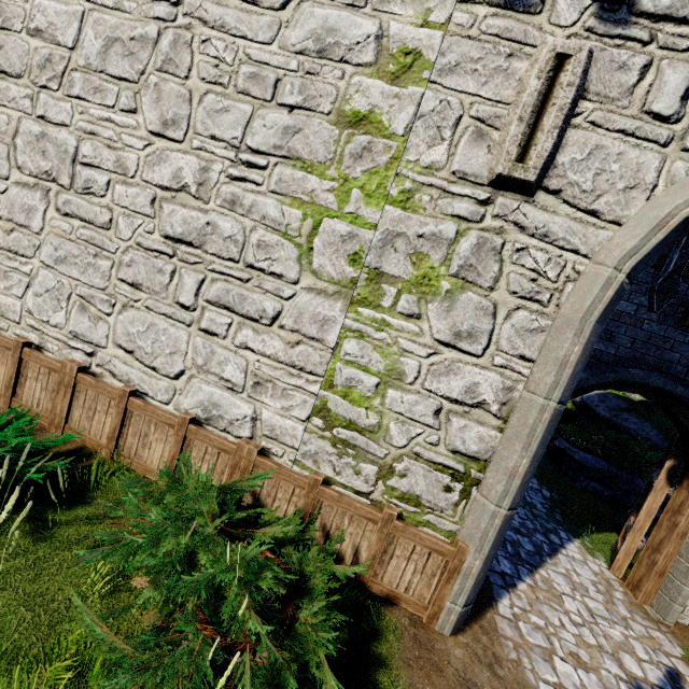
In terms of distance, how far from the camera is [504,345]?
13.1 ft

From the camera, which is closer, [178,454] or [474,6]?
[474,6]

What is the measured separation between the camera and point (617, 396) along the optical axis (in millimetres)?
14375

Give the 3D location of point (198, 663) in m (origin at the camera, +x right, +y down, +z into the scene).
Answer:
(-1.00, 2.19, 2.36)

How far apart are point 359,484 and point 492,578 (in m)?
3.06

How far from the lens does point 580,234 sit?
12.3 feet

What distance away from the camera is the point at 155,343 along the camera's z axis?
16.5 ft

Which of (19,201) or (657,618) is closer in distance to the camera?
(19,201)

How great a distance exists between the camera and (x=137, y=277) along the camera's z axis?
5.00 m

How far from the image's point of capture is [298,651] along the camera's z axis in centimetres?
268

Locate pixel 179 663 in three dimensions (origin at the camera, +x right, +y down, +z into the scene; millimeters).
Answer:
(-1104, 2132, 2301)

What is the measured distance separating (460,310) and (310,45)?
12.2 feet

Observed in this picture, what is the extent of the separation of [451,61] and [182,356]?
500 centimetres

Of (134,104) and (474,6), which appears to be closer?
(474,6)

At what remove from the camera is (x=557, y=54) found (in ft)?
11.7

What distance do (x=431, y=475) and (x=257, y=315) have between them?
3046 mm

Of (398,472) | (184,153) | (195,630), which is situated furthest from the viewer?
(184,153)

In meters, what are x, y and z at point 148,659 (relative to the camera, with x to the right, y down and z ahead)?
(-1.26, 2.03, 2.22)

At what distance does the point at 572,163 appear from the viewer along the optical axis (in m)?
3.73

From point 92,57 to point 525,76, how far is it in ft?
19.0

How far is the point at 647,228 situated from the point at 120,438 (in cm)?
701

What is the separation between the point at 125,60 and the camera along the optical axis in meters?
4.78

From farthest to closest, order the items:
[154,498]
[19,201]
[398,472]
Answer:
1. [19,201]
2. [398,472]
3. [154,498]
